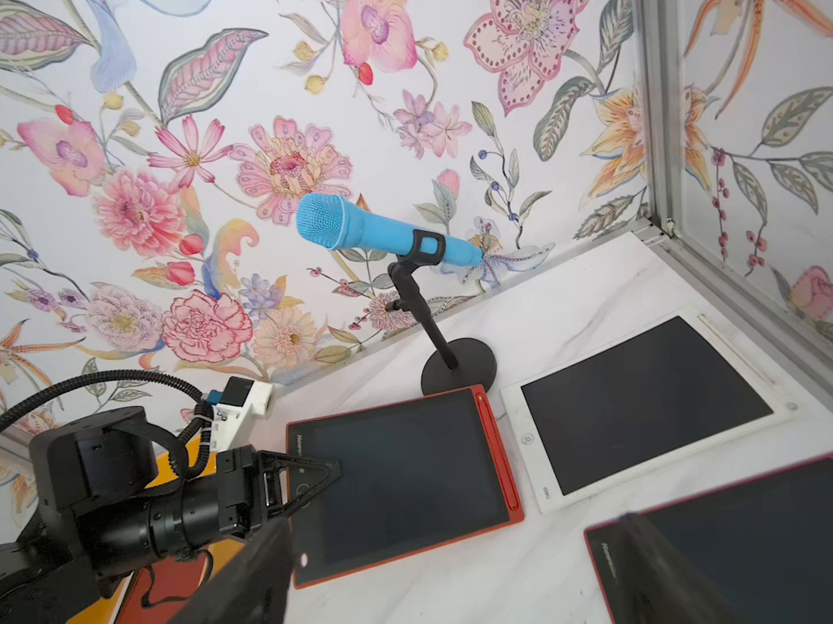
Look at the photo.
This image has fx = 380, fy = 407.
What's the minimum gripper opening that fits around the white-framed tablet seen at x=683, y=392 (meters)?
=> 0.153 m
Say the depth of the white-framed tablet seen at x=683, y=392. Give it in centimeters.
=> 40.7 cm
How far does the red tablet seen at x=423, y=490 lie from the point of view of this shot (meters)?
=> 0.406 m
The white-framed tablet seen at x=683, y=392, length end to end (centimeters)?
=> 25.8 cm
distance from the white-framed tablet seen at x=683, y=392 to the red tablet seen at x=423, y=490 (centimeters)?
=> 29.2 cm
